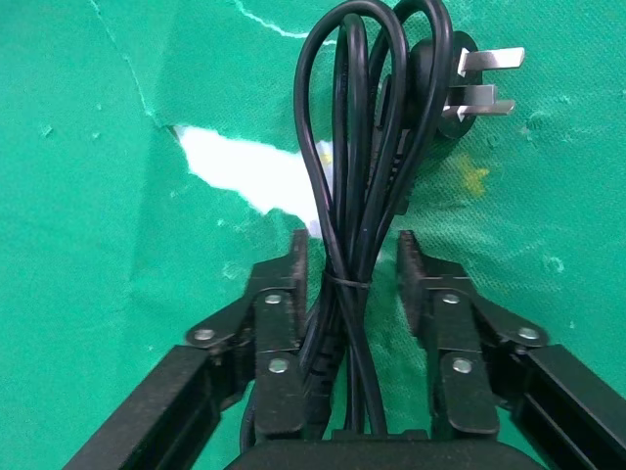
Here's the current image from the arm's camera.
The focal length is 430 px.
* **pixel x=145, y=73 depth value:** 184 millimetres
* **pixel x=540, y=79 distance to camera:** 146 millimetres
* **distance between pixel x=18, y=259 and pixel x=164, y=328:** 88 millimetres
